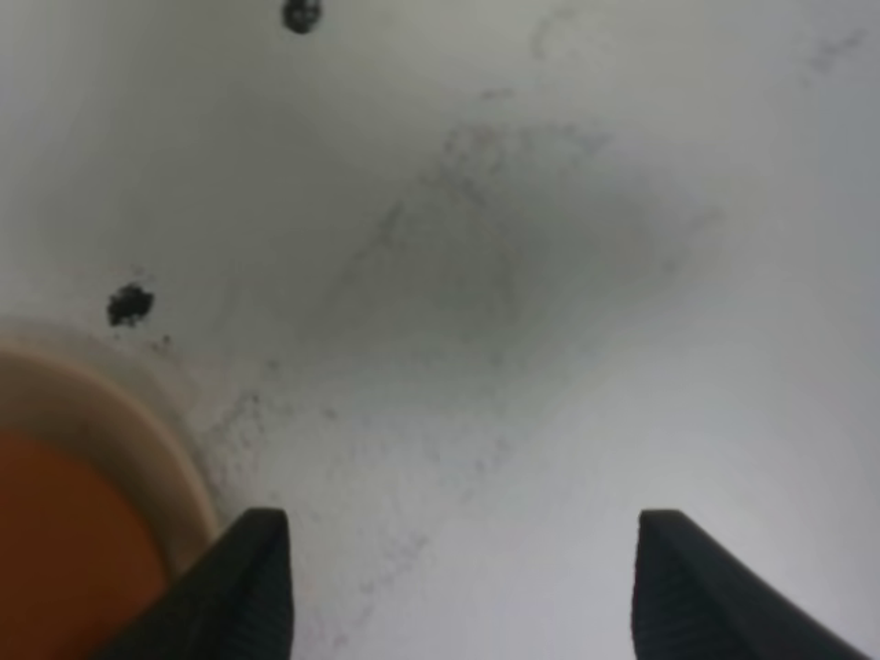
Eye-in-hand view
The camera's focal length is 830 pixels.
Along the approach axis only, how far from the fingertips to the pale beige disc located at 172,446?
A. 4 centimetres
B. 2 centimetres
C. 1 centimetre
D. 8 centimetres
=> D. 8 centimetres
Operator check: the pale beige disc located at 172,446 left or right of TCP?
A. left
B. right
=> A. left
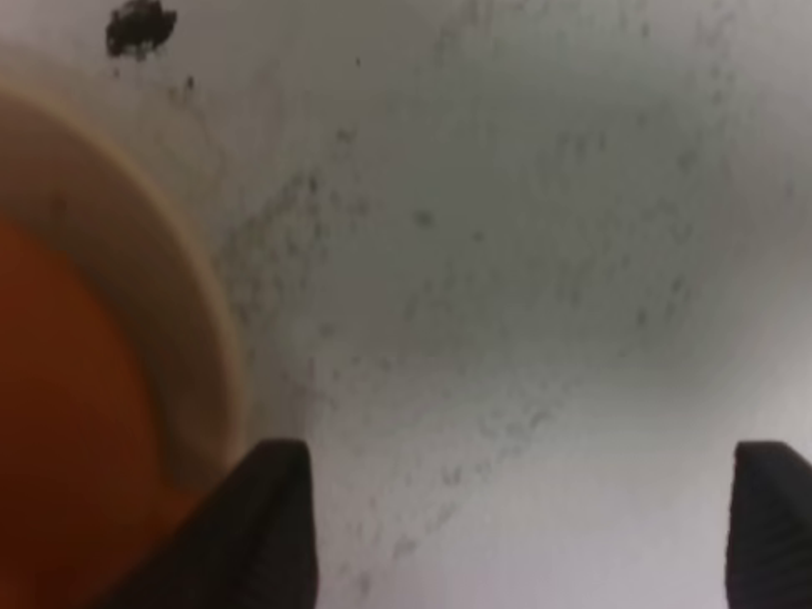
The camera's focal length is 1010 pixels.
Along the approach axis only, how far from the fingertips to the beige coaster located at 187,289?
A. 6 centimetres
B. 9 centimetres
=> A. 6 centimetres
Operator check: the beige coaster located at 187,289 left or right of TCP?
A. right
B. left
=> B. left
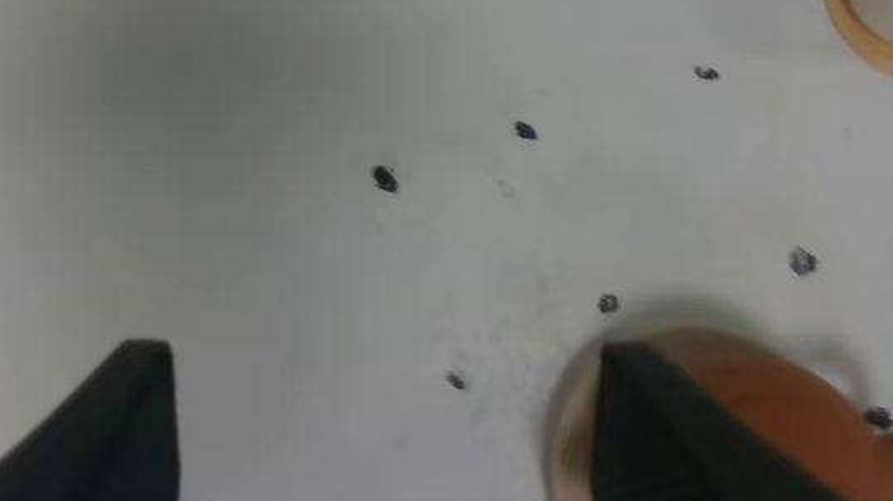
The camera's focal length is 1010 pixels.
Along the approach axis only, how far from the fingertips to the brown teapot located at 810,425?
A. 16 centimetres
B. 8 centimetres
=> A. 16 centimetres
Operator check: the brown teapot located at 810,425 left or right of TCP?
A. left
B. right
=> B. right
